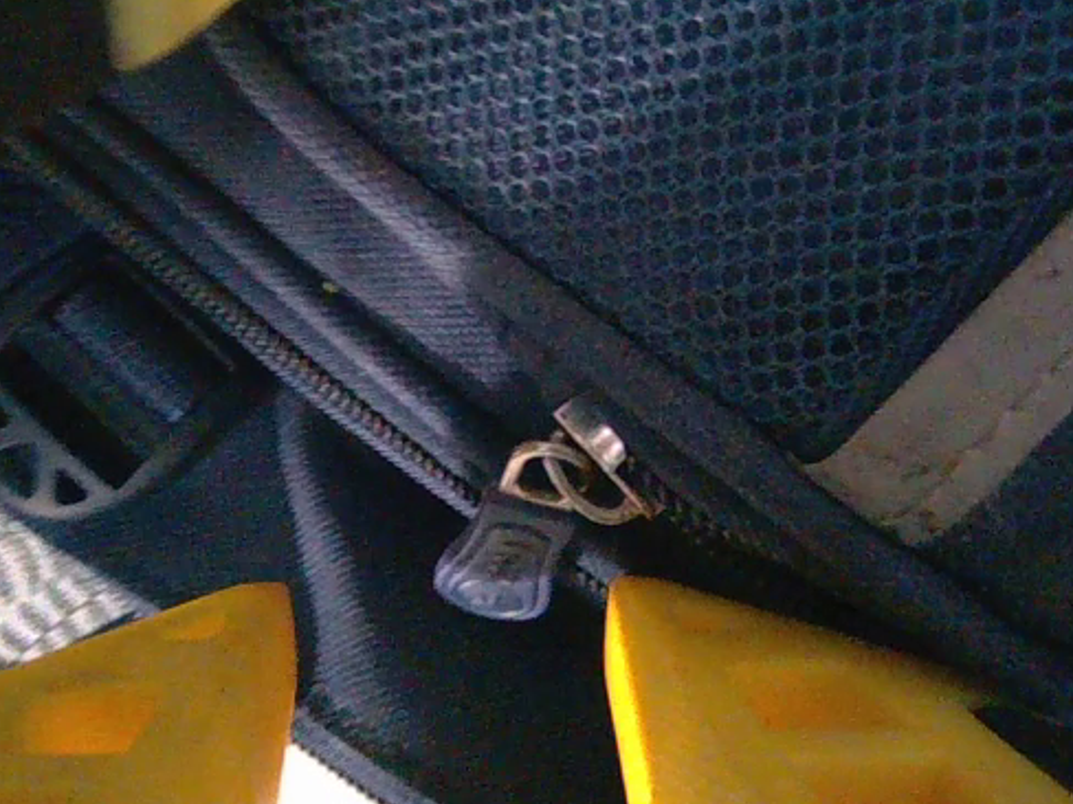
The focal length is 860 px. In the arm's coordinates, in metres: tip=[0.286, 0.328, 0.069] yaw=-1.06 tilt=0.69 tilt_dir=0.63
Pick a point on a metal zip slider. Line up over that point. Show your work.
Metal zip slider: pixel (495, 570)
Spot straight below the gripper: (457, 621)
Offset right in the picture ~ 0.005 m
Offset up in the picture ~ 0.006 m
Picture right, in the arm's axes = (cos(yaw), sin(yaw)) = (cos(-1.06), sin(-1.06)) = (0.489, -0.872)
Picture up, in the arm's axes = (-sin(yaw), cos(yaw)) = (0.872, 0.489)
Move = offset right * picture right + offset up * picture up = 0.005 * (0.489, -0.872) + 0.006 * (0.872, 0.489) = (0.008, -0.001) m
Target = tip + move = (0.286, 0.328) + (0.008, -0.001) = (0.294, 0.327) m
Distance to move = sqrt(0.008**2 + (-0.001)**2) = 0.008 m
Already lined up (within 0.02 m)? 0.008 < 0.02, so yes
